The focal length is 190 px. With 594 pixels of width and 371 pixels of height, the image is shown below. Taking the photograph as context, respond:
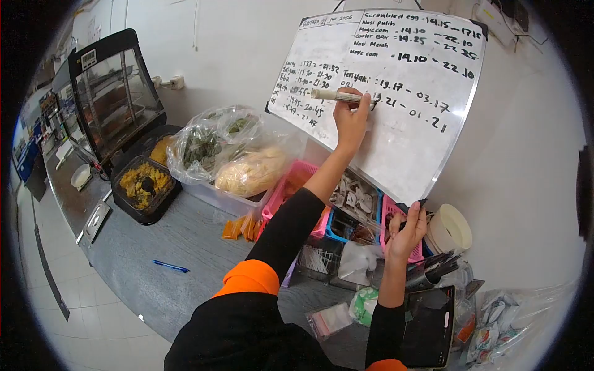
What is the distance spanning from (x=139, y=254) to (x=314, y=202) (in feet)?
1.933

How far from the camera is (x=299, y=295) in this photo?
48.3cm

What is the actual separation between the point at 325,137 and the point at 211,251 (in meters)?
0.458

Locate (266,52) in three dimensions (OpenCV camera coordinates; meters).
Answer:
(-0.163, -0.676, 0.722)

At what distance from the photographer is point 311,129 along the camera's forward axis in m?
0.449

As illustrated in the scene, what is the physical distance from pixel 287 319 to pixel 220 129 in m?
0.556

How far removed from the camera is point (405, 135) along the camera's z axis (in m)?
0.269

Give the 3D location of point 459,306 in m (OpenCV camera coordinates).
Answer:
(0.564, 0.403, 0.399)

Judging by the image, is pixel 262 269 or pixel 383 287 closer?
pixel 262 269

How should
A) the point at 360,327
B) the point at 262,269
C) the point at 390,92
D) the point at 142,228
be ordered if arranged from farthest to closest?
the point at 142,228 → the point at 360,327 → the point at 390,92 → the point at 262,269

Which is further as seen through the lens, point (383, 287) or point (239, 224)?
point (239, 224)

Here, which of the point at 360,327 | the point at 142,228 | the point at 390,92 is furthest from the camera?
the point at 142,228

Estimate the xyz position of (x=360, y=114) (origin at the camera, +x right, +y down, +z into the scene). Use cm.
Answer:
(9.8, -12.9, 28.1)

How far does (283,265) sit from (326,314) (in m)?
0.293

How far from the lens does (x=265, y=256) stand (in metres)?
0.290

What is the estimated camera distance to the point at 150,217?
51.6cm

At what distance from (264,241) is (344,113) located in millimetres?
246

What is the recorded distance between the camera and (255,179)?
1.605 ft

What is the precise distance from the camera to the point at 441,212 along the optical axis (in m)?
0.582

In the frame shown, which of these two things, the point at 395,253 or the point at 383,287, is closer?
the point at 395,253

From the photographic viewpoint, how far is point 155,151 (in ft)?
2.085

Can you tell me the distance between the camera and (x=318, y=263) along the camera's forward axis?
0.550m

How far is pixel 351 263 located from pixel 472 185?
2.678ft
